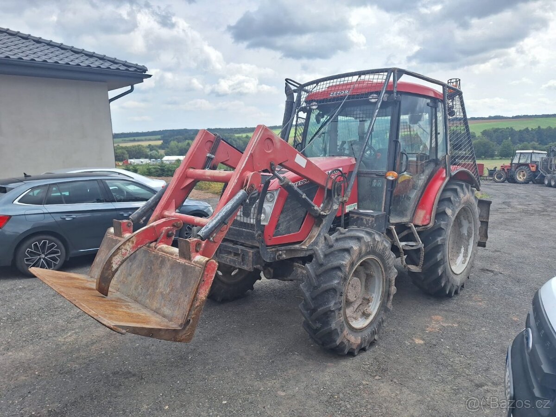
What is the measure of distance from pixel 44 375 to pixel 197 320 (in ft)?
5.46

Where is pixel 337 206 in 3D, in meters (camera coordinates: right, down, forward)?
(0.61, -0.02, 4.18)

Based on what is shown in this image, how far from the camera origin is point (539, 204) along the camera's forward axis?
593 inches

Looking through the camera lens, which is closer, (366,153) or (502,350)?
(502,350)

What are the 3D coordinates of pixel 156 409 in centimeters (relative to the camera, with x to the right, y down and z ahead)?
(-89, 147, 297)

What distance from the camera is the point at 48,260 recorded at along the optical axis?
6.10 m

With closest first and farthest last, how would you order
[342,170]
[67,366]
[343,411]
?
[343,411], [67,366], [342,170]

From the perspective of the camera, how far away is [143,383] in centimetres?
328

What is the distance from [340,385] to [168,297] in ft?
5.09

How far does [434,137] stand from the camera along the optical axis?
522 cm

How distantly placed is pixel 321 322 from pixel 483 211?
403 cm

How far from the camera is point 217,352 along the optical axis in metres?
3.81

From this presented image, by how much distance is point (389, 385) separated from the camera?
3285mm

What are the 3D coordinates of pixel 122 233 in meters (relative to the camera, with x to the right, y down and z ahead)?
(-1.36, 0.22, 3.52)

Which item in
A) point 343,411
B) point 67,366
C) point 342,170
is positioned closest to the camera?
point 343,411

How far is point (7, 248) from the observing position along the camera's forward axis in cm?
573

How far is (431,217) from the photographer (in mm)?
4828

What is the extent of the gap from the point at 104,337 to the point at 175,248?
66.9 inches

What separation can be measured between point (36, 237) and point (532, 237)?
967 cm

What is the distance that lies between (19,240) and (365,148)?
5.01m

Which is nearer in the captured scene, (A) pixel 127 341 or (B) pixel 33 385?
(B) pixel 33 385

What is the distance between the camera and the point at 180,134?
23484 mm
